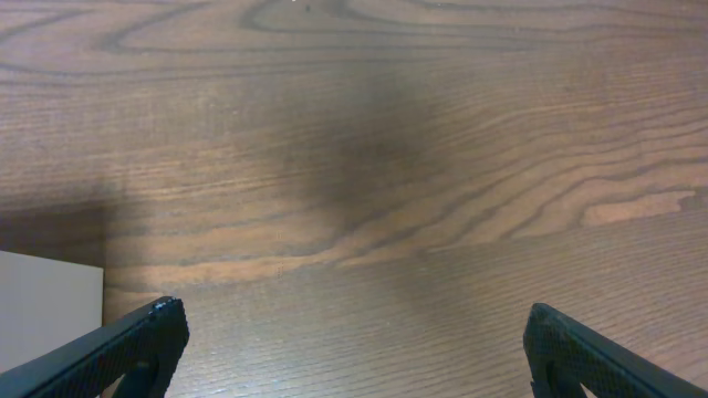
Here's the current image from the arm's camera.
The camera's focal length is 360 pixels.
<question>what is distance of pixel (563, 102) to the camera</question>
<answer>roughly 362 millimetres</answer>
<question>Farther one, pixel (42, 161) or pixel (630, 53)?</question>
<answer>pixel (630, 53)</answer>
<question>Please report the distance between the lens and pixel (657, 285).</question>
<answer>roughly 309 millimetres</answer>
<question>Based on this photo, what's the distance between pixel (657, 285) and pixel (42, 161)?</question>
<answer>roughly 541 millimetres</answer>
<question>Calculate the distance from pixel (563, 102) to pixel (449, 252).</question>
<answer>roughly 204 millimetres</answer>
